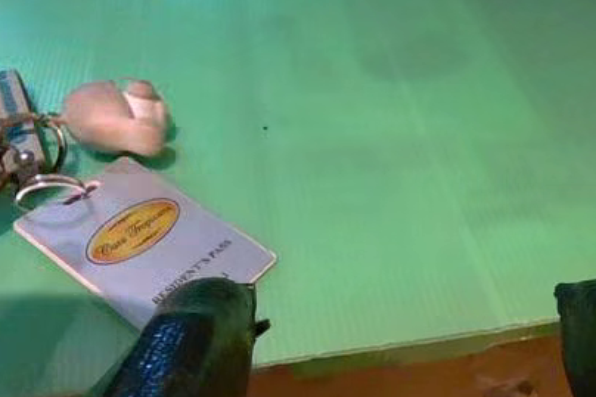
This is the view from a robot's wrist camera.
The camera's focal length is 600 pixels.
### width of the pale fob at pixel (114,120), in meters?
0.025

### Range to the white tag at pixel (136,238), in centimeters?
20.3

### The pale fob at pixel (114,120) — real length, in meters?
0.038

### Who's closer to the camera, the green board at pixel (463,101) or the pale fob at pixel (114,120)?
pale fob

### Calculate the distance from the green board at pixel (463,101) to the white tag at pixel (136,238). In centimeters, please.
15.3

